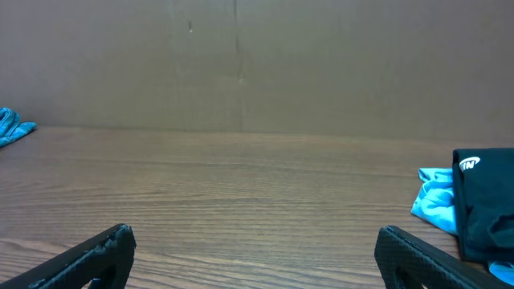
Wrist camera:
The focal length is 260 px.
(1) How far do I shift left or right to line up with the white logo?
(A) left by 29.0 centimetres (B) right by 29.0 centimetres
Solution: (B) right by 29.0 centimetres
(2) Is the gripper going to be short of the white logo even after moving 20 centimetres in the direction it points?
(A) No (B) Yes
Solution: (B) Yes
